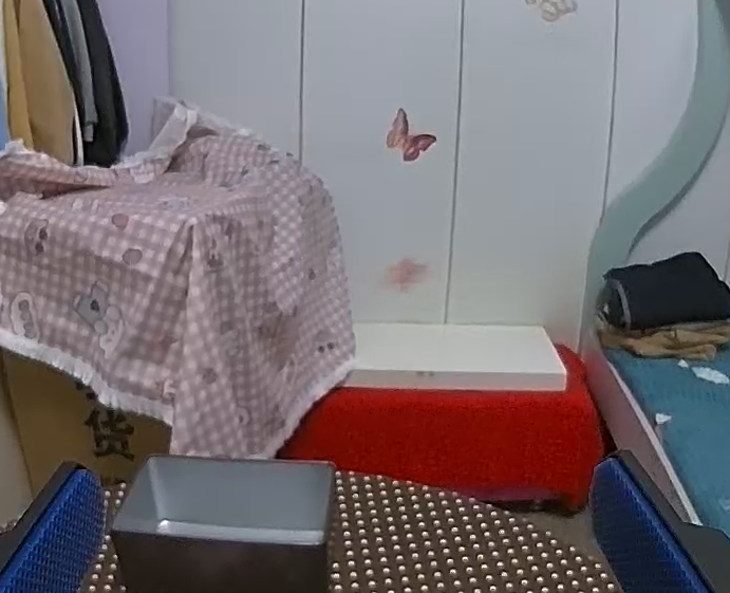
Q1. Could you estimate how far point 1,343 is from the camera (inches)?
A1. around 38.7 inches

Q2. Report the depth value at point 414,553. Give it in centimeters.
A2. around 46.3 centimeters

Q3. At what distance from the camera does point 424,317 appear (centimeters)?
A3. around 177.4 centimeters

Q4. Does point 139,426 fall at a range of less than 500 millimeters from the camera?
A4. no

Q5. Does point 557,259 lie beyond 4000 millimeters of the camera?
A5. no

